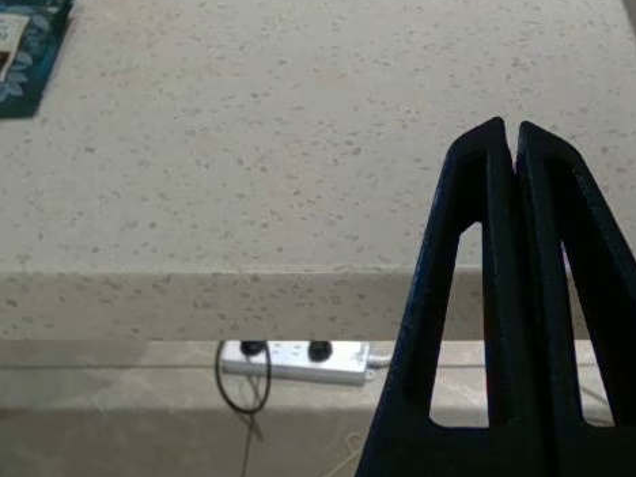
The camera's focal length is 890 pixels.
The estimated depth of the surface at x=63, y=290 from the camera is 33 cm.
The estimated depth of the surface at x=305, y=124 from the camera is 38 cm.
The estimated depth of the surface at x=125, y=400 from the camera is 135 cm.
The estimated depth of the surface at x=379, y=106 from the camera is 38 cm.
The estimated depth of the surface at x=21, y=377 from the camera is 140 cm.
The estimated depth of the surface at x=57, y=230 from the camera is 34 cm.
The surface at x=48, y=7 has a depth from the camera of 45 cm.
